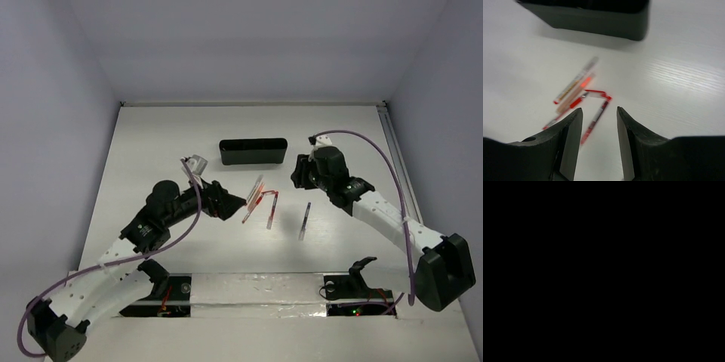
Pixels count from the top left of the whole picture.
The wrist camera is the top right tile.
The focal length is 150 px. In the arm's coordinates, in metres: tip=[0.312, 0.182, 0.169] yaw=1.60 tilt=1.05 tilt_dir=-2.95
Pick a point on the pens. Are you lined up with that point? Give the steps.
Pens: pixel (582, 94)
Going straight down, the gripper lands at: (623, 112)
Offset right in the picture: about -0.086 m
Offset up in the picture: about 0.039 m
Picture right, in the arm's axes = (cos(yaw), sin(yaw)) = (cos(1.60), sin(1.60)) = (-0.029, 1.000)
Picture up, in the arm's axes = (-sin(yaw), cos(yaw)) = (-1.000, -0.029)
Move = offset right * picture right + offset up * picture up = -0.086 * (-0.029, 1.000) + 0.039 * (-1.000, -0.029) = (-0.037, -0.087) m
New position = tip + move = (0.312, 0.182) + (-0.037, -0.087) = (0.275, 0.095) m
Distance to move = sqrt((-0.037)^2 + (-0.087)^2) = 0.095 m
Lined up (within 0.02 m)? 0.095 >= 0.02, so no
